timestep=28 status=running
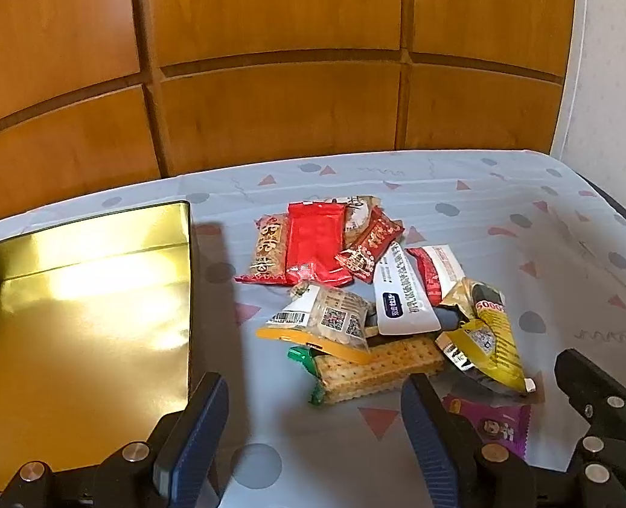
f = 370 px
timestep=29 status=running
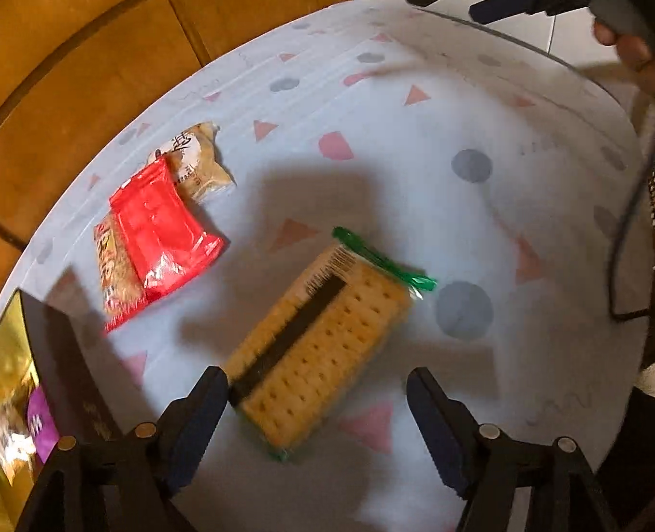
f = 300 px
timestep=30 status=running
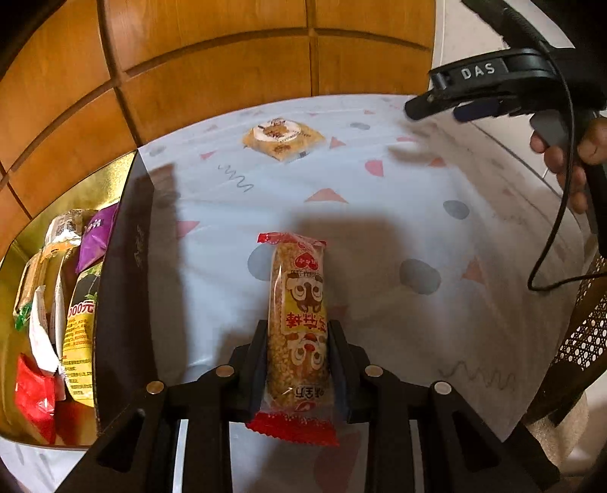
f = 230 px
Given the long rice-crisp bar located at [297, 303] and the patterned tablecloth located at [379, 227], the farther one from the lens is the patterned tablecloth.
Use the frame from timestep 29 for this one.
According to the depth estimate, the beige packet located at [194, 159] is 195 millimetres from the camera.
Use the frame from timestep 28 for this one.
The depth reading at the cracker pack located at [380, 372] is 231 millimetres.
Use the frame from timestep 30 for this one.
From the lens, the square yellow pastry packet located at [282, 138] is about 234 millimetres away.
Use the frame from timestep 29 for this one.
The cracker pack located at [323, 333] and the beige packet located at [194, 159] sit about 161 millimetres from each other.
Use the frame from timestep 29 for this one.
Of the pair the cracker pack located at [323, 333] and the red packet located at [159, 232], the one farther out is the red packet.
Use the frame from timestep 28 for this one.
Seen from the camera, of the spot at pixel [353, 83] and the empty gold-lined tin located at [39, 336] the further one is the spot at pixel [353, 83].
